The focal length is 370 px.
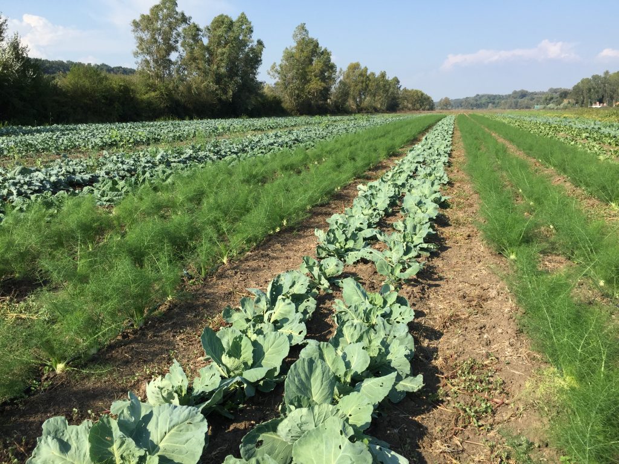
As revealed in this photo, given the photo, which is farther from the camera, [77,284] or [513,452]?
[77,284]

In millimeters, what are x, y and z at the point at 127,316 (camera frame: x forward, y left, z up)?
(3541, 1727, -802)

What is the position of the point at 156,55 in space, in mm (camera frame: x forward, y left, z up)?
(45250, 18612, 21402)

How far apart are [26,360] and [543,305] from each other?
423 centimetres

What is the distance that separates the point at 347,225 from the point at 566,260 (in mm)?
2973

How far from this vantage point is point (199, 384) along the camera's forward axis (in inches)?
99.2

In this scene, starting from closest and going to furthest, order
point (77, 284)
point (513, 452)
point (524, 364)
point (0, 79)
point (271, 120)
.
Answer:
point (513, 452) < point (524, 364) < point (77, 284) < point (0, 79) < point (271, 120)

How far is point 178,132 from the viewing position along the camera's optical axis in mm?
20766

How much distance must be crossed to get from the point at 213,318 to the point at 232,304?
310mm

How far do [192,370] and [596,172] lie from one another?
9.42 metres

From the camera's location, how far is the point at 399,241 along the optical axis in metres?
4.97

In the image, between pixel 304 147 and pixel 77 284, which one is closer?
pixel 77 284

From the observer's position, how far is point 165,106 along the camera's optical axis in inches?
1603

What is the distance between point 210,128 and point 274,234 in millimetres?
20942

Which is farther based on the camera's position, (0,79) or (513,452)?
(0,79)

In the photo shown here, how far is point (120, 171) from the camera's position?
9.32 m

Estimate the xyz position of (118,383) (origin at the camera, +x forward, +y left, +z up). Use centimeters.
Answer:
(290, 149, -118)

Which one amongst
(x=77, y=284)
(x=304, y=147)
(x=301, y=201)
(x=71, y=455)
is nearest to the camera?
(x=71, y=455)

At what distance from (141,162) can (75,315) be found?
8057 millimetres

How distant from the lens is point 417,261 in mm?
5043

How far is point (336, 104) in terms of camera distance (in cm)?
7800

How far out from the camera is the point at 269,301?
3564 millimetres

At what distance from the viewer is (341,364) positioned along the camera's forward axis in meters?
2.57
